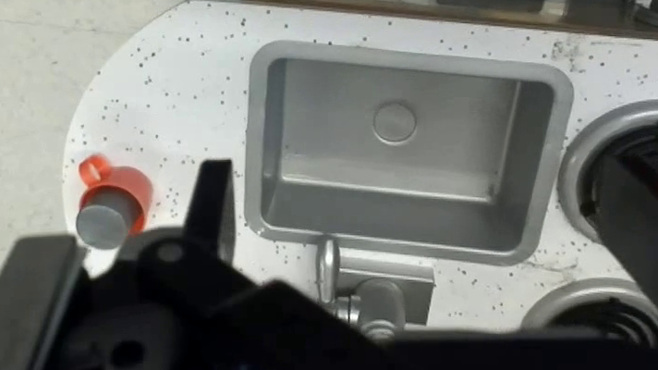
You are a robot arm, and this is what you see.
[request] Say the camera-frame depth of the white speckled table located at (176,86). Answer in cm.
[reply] Its depth is about 55.2cm.
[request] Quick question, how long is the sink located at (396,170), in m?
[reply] I'd put the sink located at (396,170) at 0.255m.
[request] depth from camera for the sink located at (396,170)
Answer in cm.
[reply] The depth is 63.5cm.
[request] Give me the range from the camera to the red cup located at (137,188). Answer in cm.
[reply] The camera is 56.7cm from the red cup located at (137,188).
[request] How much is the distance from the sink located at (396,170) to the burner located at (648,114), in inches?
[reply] It's about 8.6in.
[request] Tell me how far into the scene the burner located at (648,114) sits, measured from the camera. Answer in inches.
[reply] Around 20.4in.
